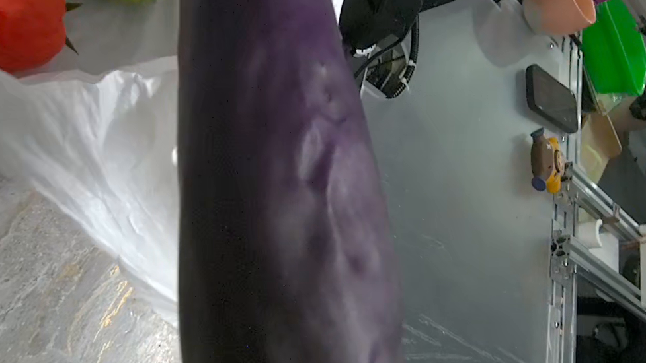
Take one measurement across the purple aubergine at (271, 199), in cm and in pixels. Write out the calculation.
Physical size ≈ 3.9 cm
Edge pixels: (181, 207), (381, 190)
Size in the image = √((381 - 181)² + (207 - 190)²) = 201 px
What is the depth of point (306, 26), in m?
0.092
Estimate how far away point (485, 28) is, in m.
0.682
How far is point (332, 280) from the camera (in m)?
0.077
